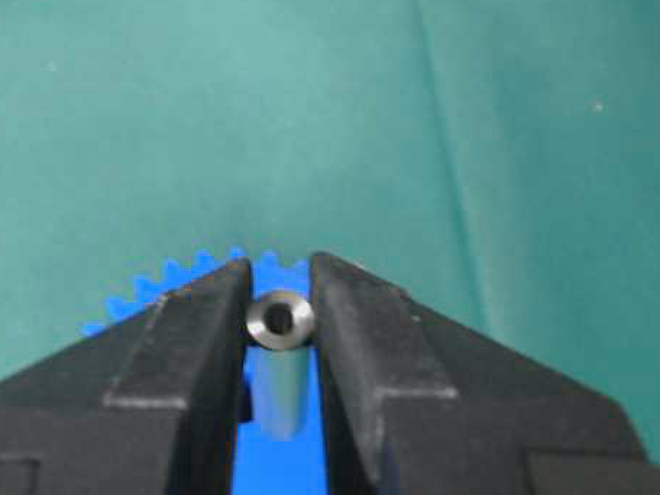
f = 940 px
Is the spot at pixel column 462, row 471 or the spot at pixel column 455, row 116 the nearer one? spot at pixel column 462, row 471
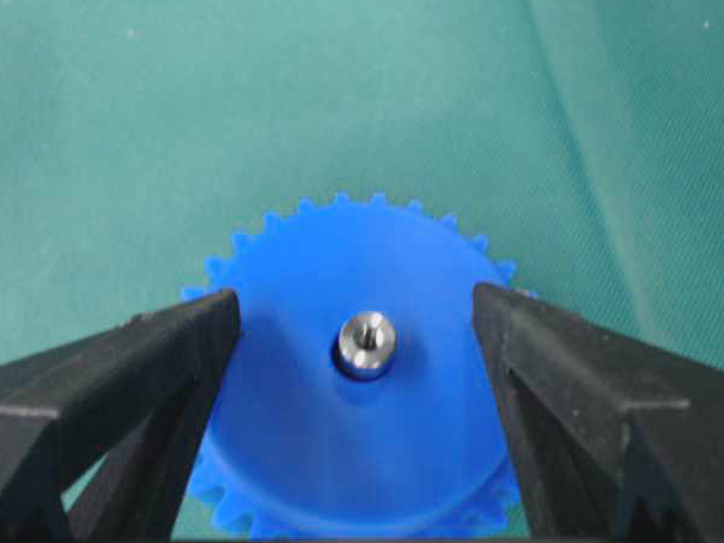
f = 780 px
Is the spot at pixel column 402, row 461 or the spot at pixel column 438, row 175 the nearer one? spot at pixel column 402, row 461
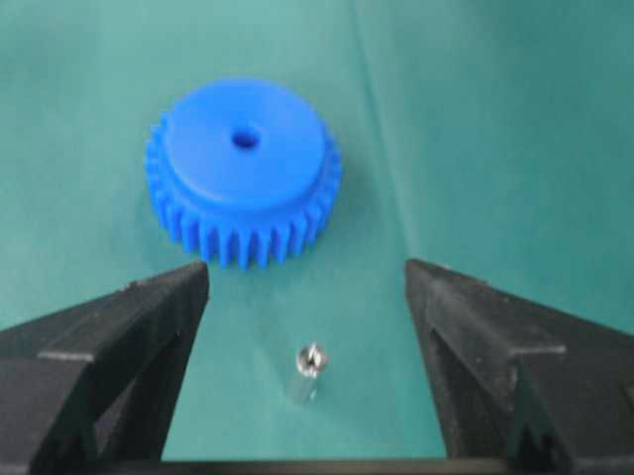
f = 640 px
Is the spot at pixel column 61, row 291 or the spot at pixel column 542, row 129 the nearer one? spot at pixel column 61, row 291
